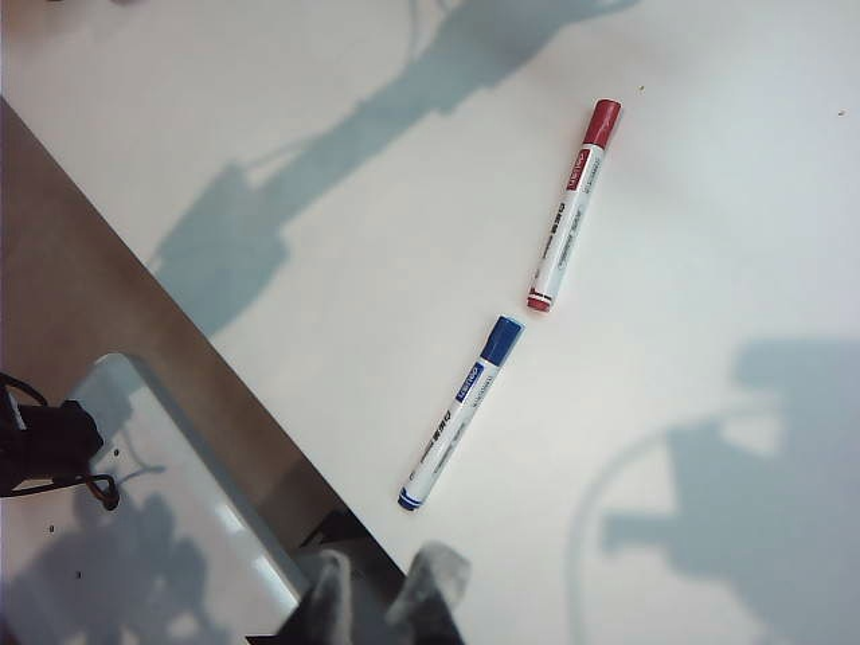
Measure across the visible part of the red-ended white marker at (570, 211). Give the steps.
True size ~ 14.5 cm
Endpoints: (537, 310), (609, 100)
Apparent size = sqrt((609 - 537)**2 + (310 - 100)**2) = 222 px
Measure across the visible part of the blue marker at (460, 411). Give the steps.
True size ~ 14.5 cm
Endpoints: (406, 508), (512, 320)
Apparent size = sqrt((512 - 406)**2 + (508 - 320)**2) = 216 px
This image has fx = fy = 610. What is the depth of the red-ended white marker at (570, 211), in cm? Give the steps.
Distance = focal length * true size / apparent size = 610 * 14.5 / 222 = 39.8 cm
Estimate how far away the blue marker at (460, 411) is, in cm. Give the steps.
Distance = focal length * true size / apparent size = 610 * 14.5 / 216 = 40.9 cm
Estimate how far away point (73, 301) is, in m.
1.66
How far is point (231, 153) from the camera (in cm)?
52.2
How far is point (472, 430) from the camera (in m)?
0.41
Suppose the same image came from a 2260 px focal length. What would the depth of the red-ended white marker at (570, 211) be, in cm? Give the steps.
Distance = focal length * true size / apparent size = 2260 * 14.5 / 222 = 147.6 cm
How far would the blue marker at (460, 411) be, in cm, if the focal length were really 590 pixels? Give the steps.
Distance = focal length * true size / apparent size = 590 * 14.5 / 216 = 39.6 cm
